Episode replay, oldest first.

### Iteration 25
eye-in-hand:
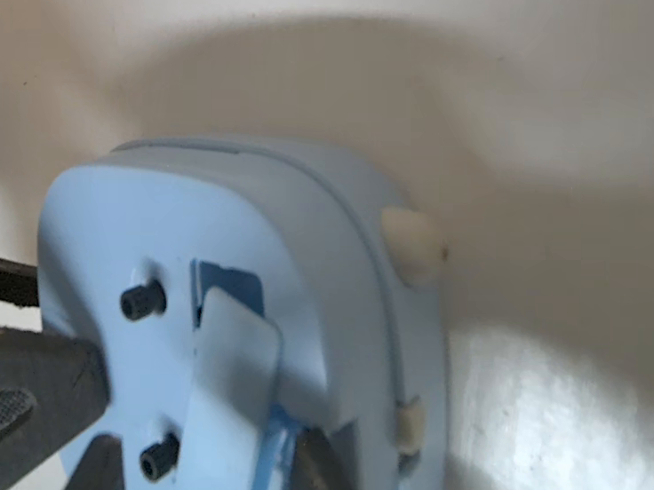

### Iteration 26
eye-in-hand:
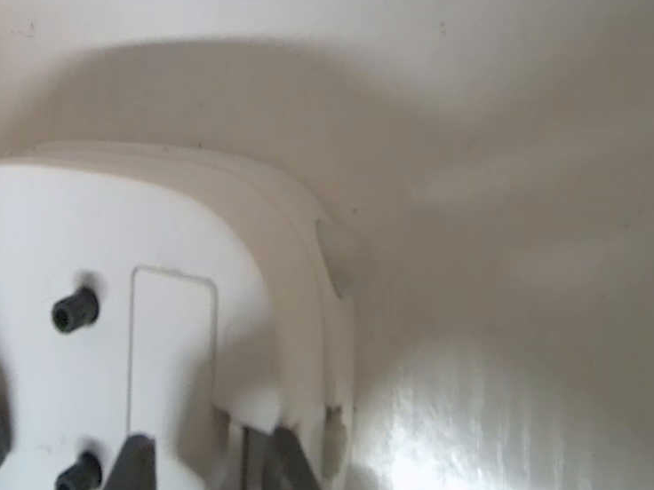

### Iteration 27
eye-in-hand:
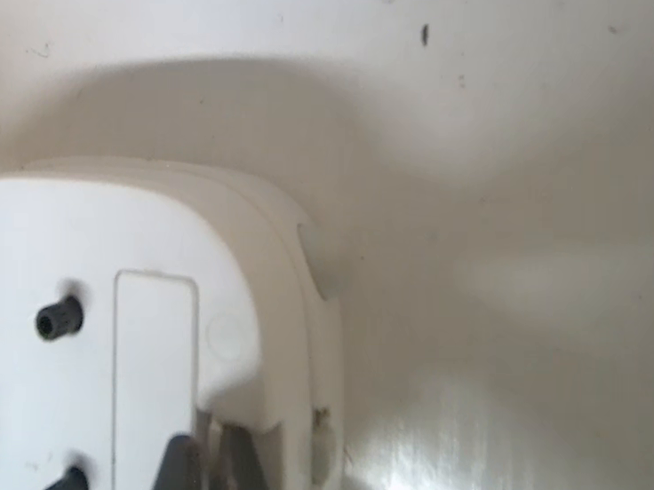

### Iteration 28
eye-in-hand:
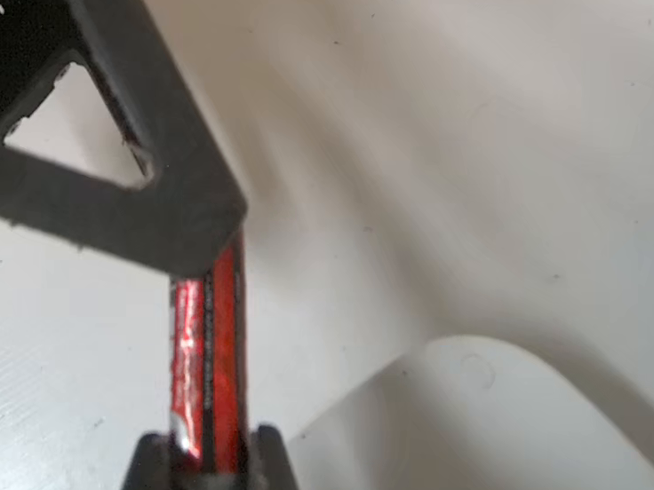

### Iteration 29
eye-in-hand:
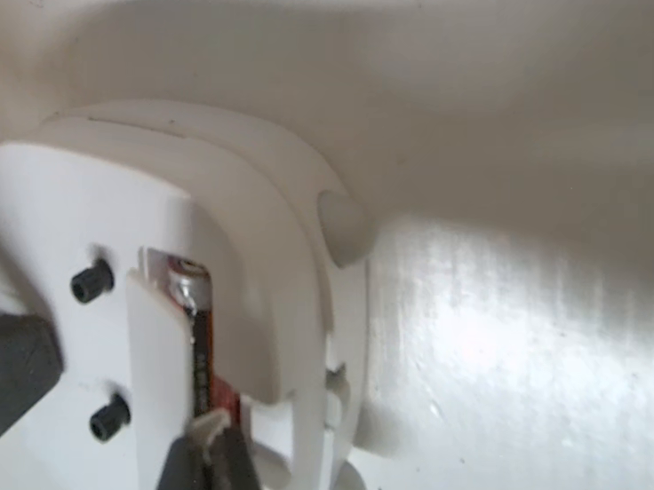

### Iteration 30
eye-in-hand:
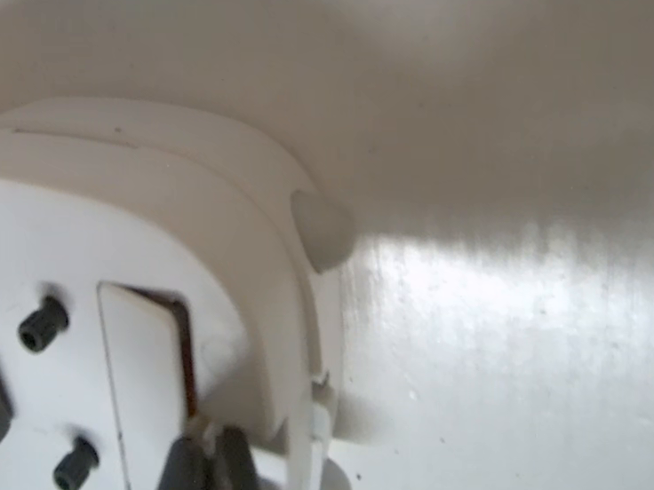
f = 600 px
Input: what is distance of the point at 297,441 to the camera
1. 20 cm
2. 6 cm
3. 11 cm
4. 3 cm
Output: 3
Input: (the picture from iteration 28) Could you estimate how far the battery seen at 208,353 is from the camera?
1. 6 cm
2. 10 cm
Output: 2
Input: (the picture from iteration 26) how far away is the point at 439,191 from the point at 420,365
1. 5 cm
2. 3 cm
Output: 2
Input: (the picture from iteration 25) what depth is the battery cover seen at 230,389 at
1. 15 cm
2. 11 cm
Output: 2
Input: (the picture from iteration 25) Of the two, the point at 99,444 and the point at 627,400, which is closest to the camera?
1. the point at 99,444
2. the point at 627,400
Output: 1
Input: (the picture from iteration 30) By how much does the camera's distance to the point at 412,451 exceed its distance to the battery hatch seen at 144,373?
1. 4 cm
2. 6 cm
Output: 1
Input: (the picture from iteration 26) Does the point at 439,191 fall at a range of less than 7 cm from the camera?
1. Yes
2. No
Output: 2
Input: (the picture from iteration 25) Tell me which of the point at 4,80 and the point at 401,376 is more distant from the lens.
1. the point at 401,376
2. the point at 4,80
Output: 2
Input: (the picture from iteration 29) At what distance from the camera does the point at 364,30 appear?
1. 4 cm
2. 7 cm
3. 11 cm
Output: 3
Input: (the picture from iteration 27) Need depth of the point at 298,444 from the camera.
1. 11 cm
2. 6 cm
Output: 1
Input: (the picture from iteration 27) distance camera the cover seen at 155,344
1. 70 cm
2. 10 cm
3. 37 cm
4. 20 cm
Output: 2
